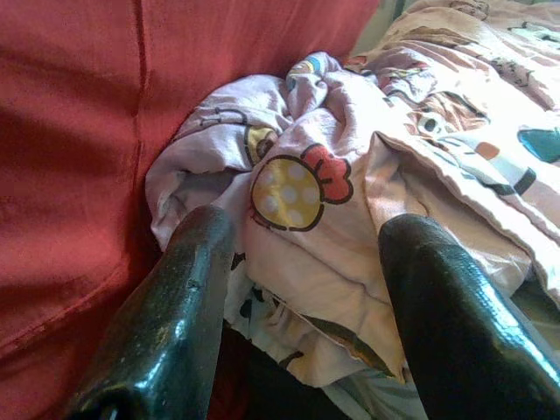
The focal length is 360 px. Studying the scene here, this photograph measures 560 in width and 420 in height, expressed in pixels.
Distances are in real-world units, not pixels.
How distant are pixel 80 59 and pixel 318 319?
0.234 metres

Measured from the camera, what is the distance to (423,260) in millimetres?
76

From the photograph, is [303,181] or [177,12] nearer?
[177,12]

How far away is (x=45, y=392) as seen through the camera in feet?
0.926

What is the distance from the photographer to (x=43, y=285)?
0.229 metres

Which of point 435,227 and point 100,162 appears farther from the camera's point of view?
point 100,162

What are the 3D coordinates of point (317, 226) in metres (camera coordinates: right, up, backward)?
(0.029, -0.014, -0.288)

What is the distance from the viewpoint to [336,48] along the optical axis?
641 mm

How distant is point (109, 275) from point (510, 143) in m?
0.435

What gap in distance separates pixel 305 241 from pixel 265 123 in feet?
0.433

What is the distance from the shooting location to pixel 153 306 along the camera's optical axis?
6.0 cm

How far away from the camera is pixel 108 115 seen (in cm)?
22.2

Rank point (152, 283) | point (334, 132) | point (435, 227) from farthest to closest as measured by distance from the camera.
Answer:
point (334, 132), point (435, 227), point (152, 283)

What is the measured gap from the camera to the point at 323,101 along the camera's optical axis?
398mm

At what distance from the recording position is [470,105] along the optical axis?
0.543 metres

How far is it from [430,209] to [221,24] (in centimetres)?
23.0

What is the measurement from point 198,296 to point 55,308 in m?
0.244

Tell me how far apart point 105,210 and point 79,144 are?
7.5 centimetres

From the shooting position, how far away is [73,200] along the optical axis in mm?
235

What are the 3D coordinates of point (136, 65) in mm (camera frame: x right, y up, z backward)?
(-91, 91, -221)

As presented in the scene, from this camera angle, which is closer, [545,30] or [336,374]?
[336,374]

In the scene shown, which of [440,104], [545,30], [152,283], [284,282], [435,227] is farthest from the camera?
[545,30]

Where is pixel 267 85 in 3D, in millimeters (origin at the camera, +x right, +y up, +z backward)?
(-16, 147, -414)
